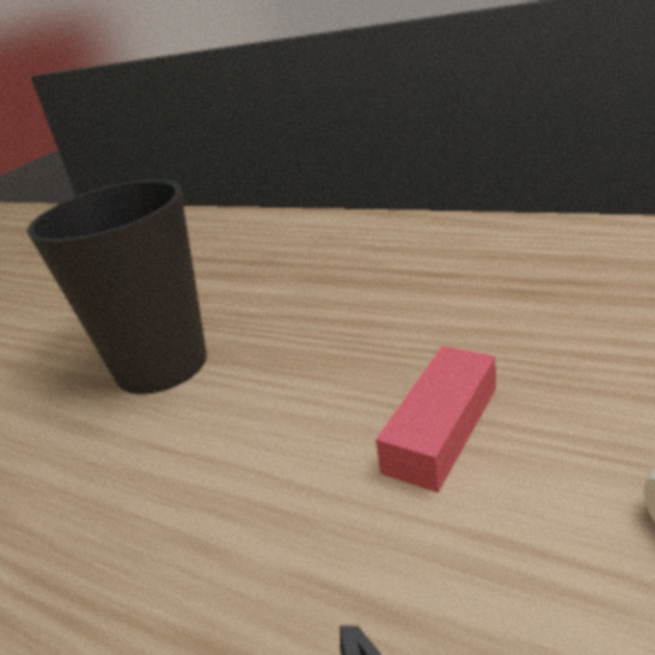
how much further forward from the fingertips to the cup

The remaining forward travel before the fingers are even with the cup is 20.0 cm.

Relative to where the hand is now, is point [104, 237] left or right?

Relative to the end effector, point [104, 237] falls on the left.

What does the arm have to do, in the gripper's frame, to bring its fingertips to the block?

The arm brings its fingertips to the block by translating the gripper 8.9 cm right, 0.1 cm up and 14.5 cm forward.

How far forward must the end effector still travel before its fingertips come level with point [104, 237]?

The axial distance from the jaws to point [104, 237] is 18.6 cm.

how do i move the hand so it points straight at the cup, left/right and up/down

Before approaching the cup, the arm must first move 5.4 cm left and 5.8 cm up.

